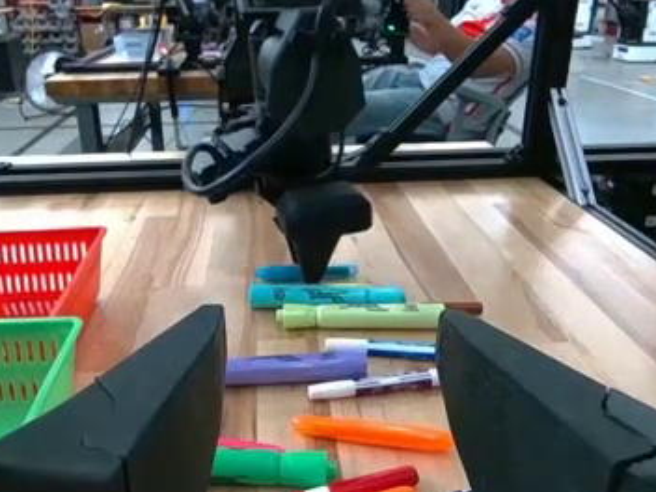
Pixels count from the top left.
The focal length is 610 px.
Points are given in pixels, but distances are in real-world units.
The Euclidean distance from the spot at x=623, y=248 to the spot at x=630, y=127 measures 326 centimeters.
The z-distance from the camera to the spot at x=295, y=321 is 45 centimeters.
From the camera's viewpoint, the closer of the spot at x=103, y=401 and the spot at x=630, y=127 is the spot at x=103, y=401.
